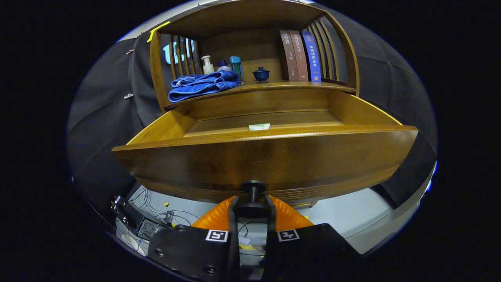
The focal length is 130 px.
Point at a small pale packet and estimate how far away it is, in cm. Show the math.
Pixel: (259, 126)
Opposite edges: (248, 128), (269, 126)
Size in pixels = √((269 - 248)² + (128 - 126)²) = 21 px
Actual size ≈ 5.2 cm
Depth = focal length · actual size / size in pixels = 130 · 5.2 / 21 = 32.2 cm
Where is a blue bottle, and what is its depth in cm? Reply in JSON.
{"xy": [236, 68], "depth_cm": 40.2}
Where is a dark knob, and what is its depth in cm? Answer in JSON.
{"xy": [253, 188], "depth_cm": 13.1}
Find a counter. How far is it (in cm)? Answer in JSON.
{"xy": [273, 87], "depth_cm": 24.9}
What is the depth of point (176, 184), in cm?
15.0
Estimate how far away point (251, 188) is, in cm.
13.1
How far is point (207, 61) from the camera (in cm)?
38.8
